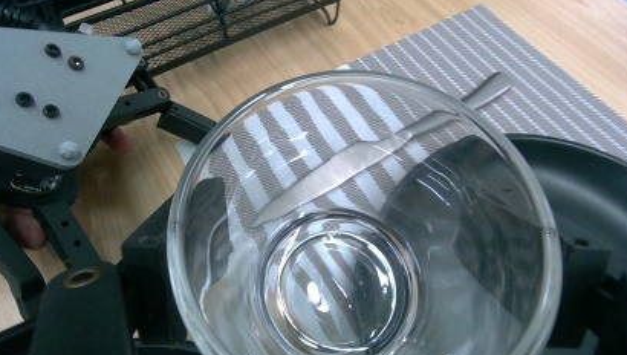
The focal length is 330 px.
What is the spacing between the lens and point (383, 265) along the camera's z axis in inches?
4.91

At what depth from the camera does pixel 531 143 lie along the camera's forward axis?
0.701 feet

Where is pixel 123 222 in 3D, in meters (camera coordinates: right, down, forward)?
(-0.124, 0.029, 0.214)

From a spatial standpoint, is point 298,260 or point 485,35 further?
point 485,35

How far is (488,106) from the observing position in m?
0.258

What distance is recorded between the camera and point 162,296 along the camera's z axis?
6.8 centimetres

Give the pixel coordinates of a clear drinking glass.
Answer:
[364, 225]

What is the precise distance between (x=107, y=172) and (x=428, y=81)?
0.251 meters

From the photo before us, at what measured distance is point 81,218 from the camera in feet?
0.706

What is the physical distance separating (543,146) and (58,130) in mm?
257

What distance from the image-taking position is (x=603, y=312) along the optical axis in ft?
0.213

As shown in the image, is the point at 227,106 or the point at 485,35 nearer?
the point at 227,106

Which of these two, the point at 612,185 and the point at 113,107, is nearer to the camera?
the point at 113,107

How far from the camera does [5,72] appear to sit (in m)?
0.111

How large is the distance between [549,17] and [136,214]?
1.267 feet

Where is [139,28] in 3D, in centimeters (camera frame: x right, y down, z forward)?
(-14.6, -12.5, 27.7)

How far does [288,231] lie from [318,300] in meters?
0.029

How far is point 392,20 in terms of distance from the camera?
0.987 ft
